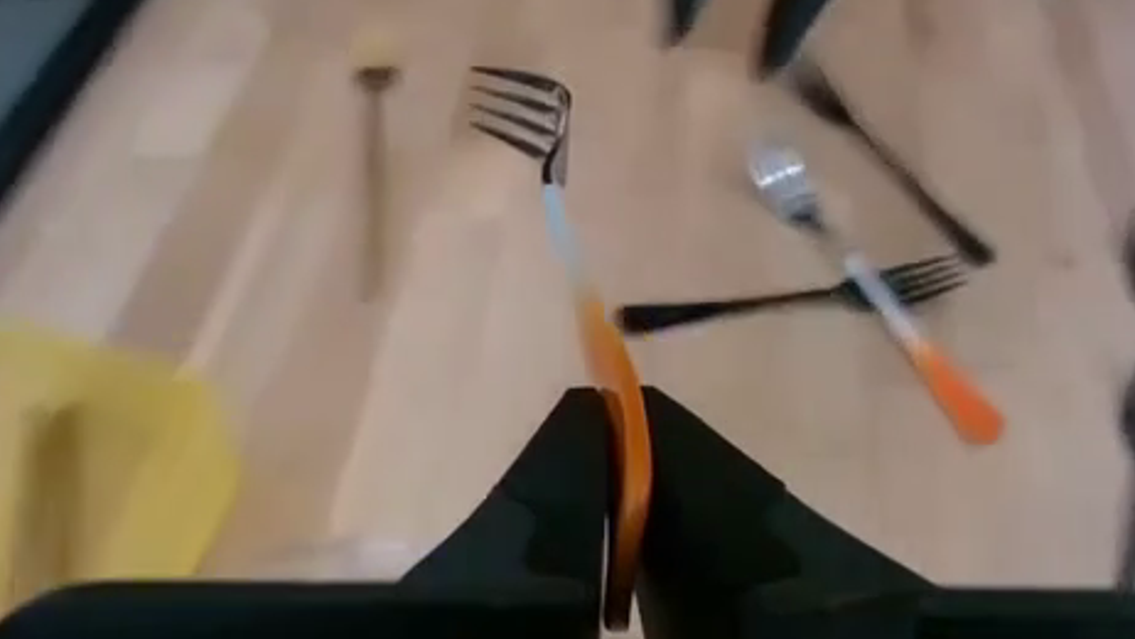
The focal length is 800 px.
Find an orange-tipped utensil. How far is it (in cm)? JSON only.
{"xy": [780, 173], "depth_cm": 45.7}
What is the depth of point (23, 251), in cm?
43.7
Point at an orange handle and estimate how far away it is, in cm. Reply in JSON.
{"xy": [976, 419], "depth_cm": 36.8}
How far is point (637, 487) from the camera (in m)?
0.086
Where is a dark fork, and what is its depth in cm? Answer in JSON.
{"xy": [922, 281], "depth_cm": 41.3}
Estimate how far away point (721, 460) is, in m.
0.082
